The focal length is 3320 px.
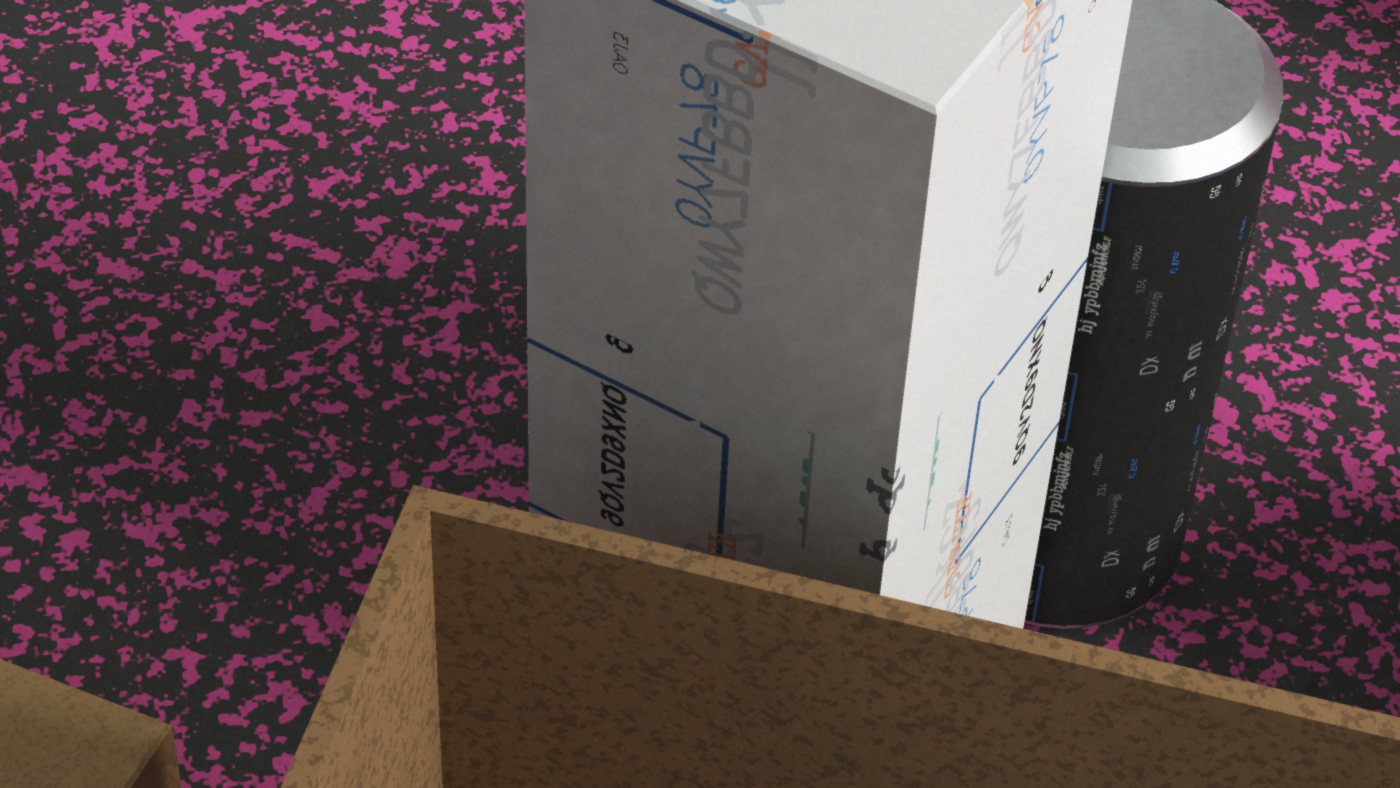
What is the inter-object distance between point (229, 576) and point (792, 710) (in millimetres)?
170

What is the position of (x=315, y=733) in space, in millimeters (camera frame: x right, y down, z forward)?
(-58, 51, 500)

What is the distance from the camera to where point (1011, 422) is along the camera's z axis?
1.909 ft

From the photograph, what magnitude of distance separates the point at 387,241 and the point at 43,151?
0.083 meters

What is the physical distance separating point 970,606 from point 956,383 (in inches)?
3.31

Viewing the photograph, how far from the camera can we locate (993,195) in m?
0.513

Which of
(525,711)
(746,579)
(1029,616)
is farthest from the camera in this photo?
(1029,616)

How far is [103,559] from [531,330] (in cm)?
15.3

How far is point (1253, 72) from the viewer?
0.584 metres

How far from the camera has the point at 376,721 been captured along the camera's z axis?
0.526 meters

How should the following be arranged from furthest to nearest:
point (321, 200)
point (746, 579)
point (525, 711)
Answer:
point (321, 200) → point (525, 711) → point (746, 579)

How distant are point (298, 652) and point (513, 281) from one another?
11.0cm

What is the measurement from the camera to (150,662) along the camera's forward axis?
0.657 meters

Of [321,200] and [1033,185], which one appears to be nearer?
[1033,185]

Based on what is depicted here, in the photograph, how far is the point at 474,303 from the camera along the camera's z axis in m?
0.724

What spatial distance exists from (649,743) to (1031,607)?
12.6 centimetres

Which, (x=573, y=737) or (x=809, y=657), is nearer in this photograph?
(x=809, y=657)

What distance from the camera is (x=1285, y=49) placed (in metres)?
0.787

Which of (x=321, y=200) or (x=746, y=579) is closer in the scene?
(x=746, y=579)

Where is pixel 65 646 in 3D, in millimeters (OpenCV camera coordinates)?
(-126, 50, 659)

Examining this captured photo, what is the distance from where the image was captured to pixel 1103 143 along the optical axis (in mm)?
556

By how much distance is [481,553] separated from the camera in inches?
21.04

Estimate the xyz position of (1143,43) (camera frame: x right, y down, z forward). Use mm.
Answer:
(79, -62, 588)
